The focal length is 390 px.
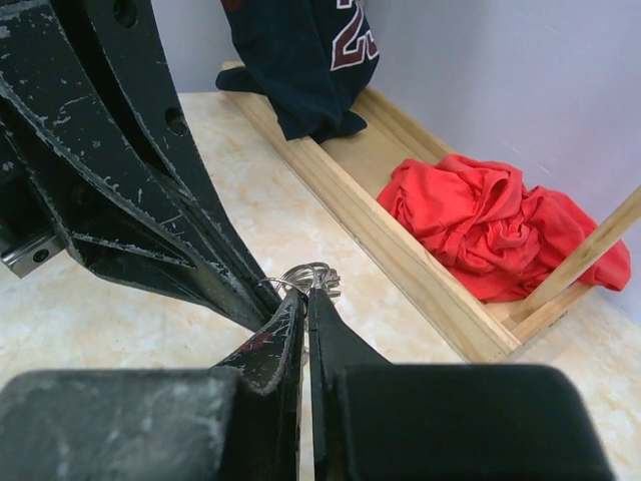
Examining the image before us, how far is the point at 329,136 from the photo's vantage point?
1.768 feet

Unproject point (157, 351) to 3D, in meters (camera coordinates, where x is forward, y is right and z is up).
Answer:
(0.310, -0.129, -0.085)

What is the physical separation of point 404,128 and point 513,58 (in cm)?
18.4

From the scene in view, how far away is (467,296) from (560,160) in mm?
278

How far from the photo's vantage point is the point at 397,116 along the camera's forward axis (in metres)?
0.657

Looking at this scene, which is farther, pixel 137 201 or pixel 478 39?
pixel 478 39

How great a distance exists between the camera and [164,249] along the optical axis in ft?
0.468

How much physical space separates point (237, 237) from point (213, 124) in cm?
48.0

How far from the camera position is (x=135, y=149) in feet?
0.411

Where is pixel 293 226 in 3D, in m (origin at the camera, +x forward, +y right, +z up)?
(0.457, -0.031, 0.019)

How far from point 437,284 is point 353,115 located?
0.338 m

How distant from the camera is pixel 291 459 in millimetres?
65

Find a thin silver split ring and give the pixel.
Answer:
[318, 274]

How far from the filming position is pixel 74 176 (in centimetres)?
13.1

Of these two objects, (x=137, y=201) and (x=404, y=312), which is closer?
(x=137, y=201)

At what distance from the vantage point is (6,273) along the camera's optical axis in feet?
1.064

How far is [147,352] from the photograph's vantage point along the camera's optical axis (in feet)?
1.007

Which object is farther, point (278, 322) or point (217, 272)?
point (217, 272)
